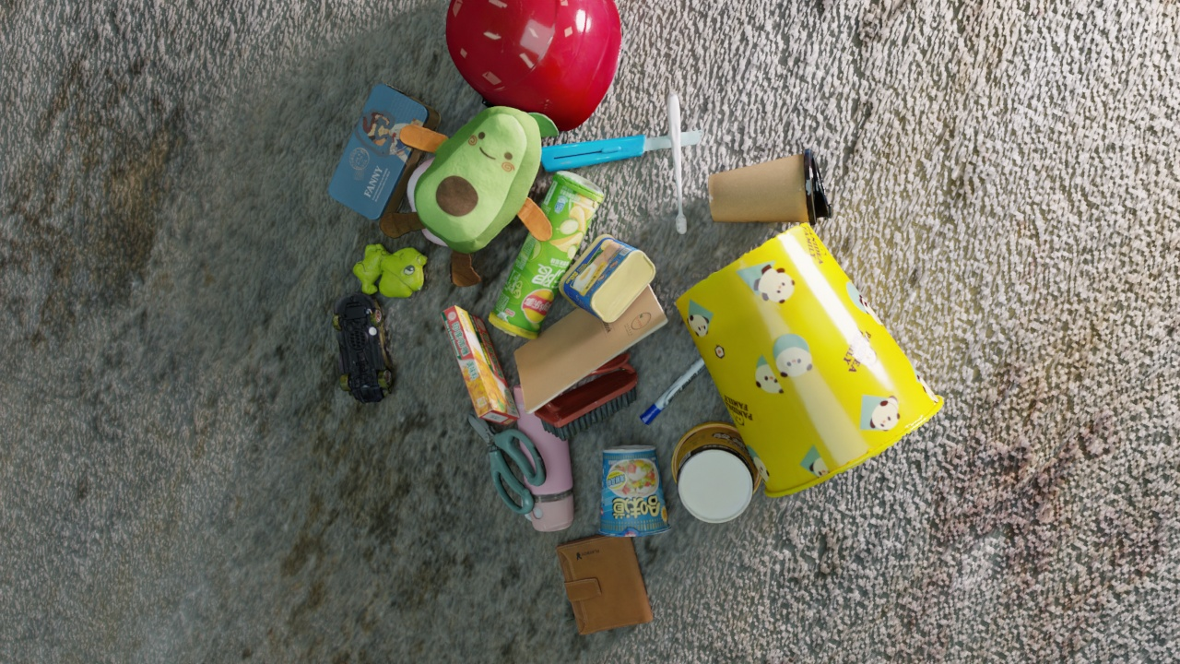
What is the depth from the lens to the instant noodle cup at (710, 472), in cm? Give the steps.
Edge pixels: (715, 421), (715, 523)
Physical size parallel to the image plane ≈ 13.0 cm
Size in pixels = 523 - 421 = 102 px
Focal length ≈ 850 px
Distance from the camera = focal length × physical size / size in pixels = 850 × 13.0 / 102 = 108.3 cm
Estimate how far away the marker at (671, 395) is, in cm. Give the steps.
Edge pixels: (703, 360), (642, 422)
Physical size parallel to the image plane ≈ 11.6 cm
Size in pixels = √((703 - 642)² + (422 - 360)²) = 87 px
Distance from the camera = focal length × physical size / size in pixels = 850 × 11.6 / 87 = 113.3 cm
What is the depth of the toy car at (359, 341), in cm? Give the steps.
Edge pixels: (357, 292), (370, 402)
Physical size parallel to the image plane ≈ 15.5 cm
Size in pixels = √((370 - 357)² + (402 - 292)²) = 111 px
Distance from the camera = focal length × physical size / size in pixels = 850 × 15.5 / 111 = 118.7 cm
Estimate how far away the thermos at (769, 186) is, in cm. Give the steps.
Edge pixels: (710, 213), (822, 184)
Physical size parallel to the image plane ≈ 14.3 cm
Size in pixels = √((822 - 710)² + (213 - 184)²) = 116 px
Distance from the camera = focal length × physical size / size in pixels = 850 × 14.3 / 116 = 104.8 cm
